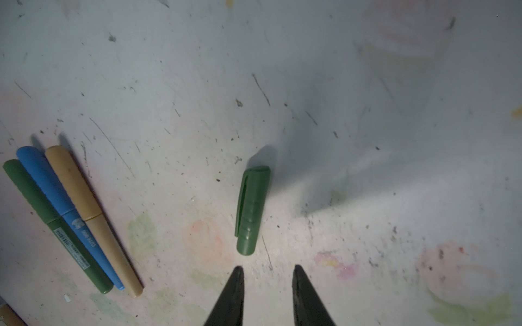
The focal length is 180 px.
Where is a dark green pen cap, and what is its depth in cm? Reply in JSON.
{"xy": [256, 175], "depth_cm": 10.7}
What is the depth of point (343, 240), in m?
0.116
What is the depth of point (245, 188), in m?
0.116
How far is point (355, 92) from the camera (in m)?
0.093
